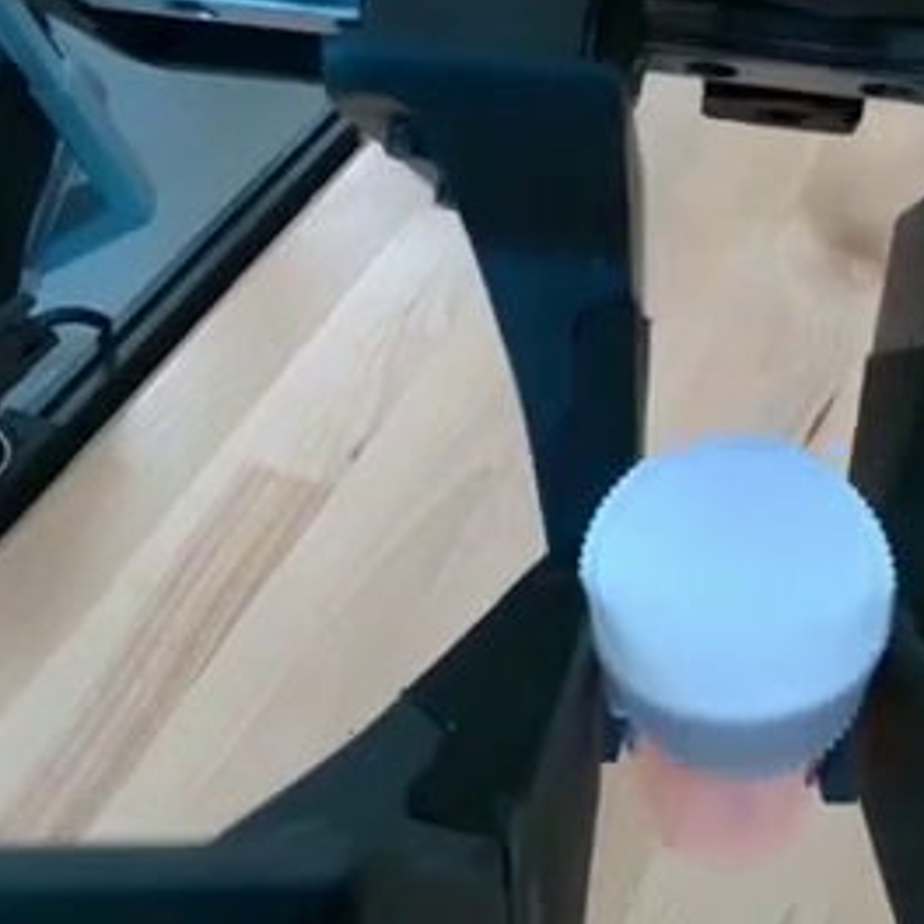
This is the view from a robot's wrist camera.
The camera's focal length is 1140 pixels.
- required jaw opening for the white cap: 2.4 cm
